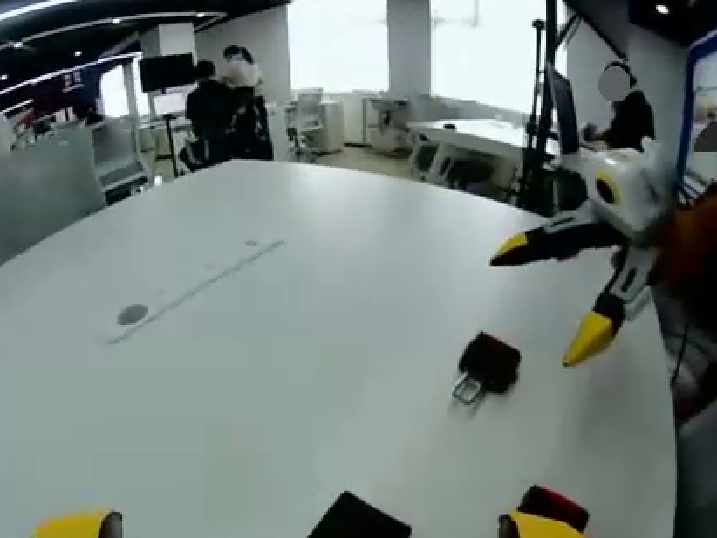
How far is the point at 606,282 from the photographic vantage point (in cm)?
51.7

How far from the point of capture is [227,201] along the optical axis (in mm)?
745

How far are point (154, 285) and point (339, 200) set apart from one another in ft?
1.339

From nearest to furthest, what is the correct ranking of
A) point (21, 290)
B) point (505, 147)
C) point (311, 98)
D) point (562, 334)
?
point (562, 334), point (21, 290), point (505, 147), point (311, 98)

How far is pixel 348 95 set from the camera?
4562 millimetres

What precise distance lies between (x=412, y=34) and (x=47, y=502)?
503.5 cm

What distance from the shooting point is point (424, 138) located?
223.5 cm

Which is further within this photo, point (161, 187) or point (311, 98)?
point (311, 98)

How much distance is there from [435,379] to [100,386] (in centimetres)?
32.7

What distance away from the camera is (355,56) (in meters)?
4.370

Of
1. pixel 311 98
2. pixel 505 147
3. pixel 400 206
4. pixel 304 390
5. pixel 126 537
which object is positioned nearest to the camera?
pixel 126 537

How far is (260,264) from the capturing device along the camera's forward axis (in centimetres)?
49.7

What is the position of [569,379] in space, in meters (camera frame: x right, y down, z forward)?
(0.221, 0.101, 0.323)

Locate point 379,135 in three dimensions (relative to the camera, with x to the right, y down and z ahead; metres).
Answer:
(0.302, -1.698, 4.483)

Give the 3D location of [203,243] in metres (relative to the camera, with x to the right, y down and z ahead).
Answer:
(-0.247, -0.047, 0.560)

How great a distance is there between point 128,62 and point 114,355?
20.317 feet

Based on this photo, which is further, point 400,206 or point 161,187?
point 161,187

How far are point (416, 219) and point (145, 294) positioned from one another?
465 mm

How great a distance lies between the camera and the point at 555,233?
310mm

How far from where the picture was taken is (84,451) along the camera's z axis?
0.219 m

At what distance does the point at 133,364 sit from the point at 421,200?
0.626m

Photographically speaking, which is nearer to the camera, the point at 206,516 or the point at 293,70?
the point at 206,516

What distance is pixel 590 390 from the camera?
31.1cm
